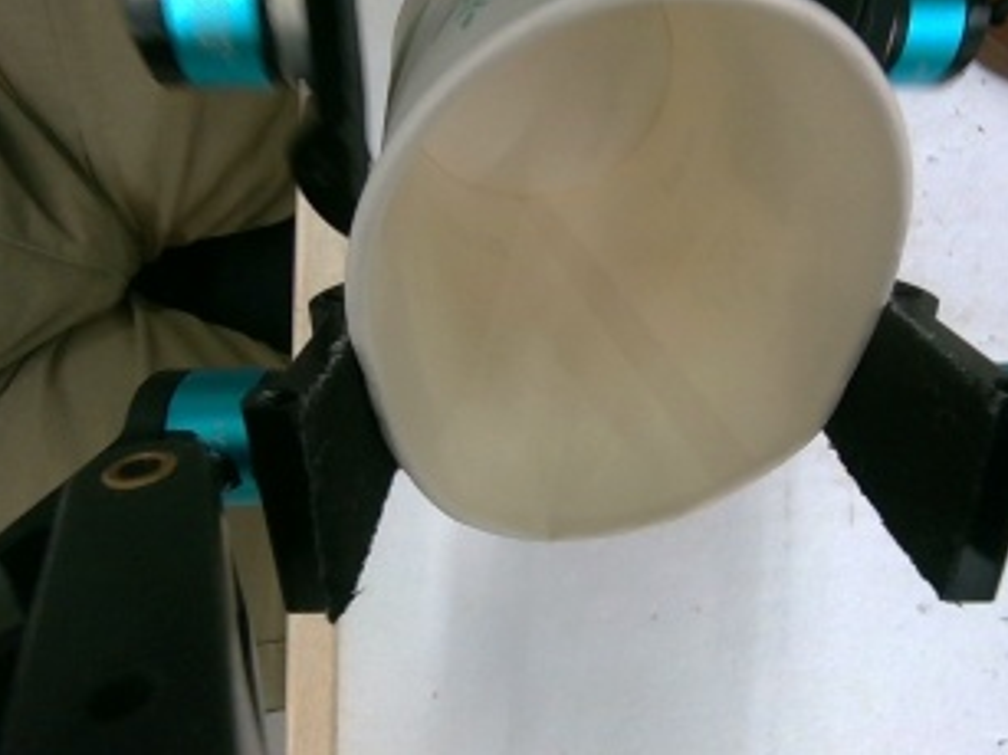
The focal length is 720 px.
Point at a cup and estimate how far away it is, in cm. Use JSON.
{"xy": [628, 237], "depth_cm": 13.3}
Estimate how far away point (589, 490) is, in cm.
10.5
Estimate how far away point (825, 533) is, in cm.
23.8
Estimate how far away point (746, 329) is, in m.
0.11
